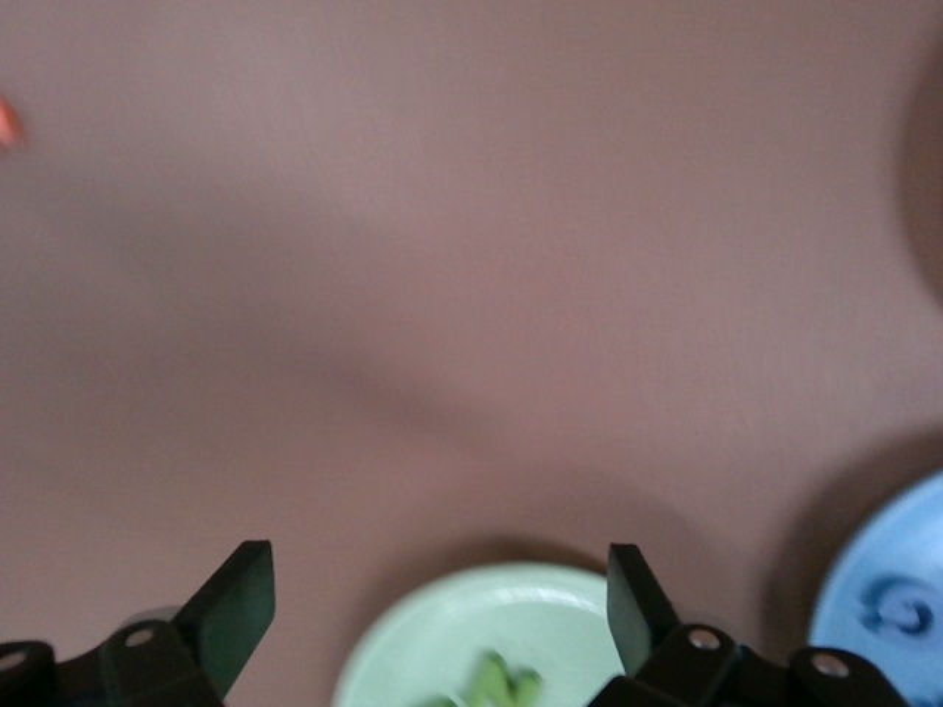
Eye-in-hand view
> to point at the blue plate at (878, 610) how must the gripper move in left right and up down
I need it in meters. Roughly is fine.
Right 0.19 metres / down 0.06 metres
> How much further along its pointing direction must the tool tip go to reach the level of the blue plate at (878, 610)? I need it in meters. Roughly is fine.
0.09 metres
